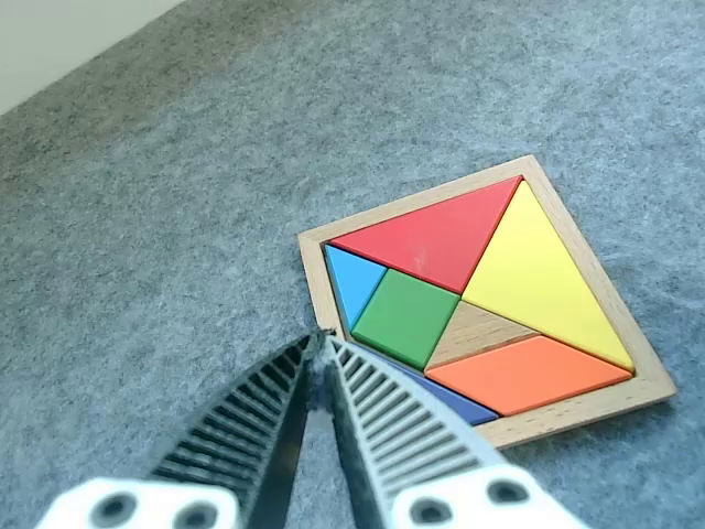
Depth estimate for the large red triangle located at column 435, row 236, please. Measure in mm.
The camera is 227 mm from the large red triangle located at column 435, row 236.
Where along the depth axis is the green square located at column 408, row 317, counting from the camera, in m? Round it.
Maybe 0.21 m.
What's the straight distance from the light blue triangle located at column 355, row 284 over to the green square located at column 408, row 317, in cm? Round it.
It's about 3 cm.
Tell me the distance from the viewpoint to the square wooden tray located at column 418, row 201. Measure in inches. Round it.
Looks like 9 in.
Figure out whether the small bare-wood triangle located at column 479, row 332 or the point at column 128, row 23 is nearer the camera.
The small bare-wood triangle located at column 479, row 332 is the nearer one.
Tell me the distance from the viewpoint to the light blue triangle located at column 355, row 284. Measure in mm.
Estimated at 225 mm.
